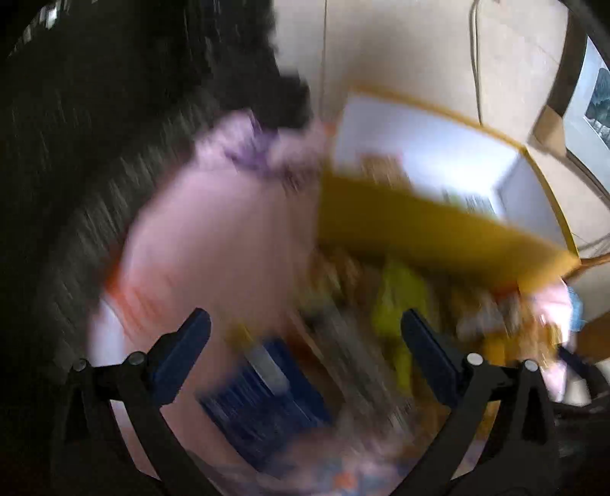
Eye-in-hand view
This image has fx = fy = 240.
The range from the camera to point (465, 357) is 0.062 m.
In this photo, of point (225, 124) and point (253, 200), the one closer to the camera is point (253, 200).
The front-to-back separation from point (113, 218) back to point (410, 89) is 0.132 m.
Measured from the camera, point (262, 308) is 0.219 m away.
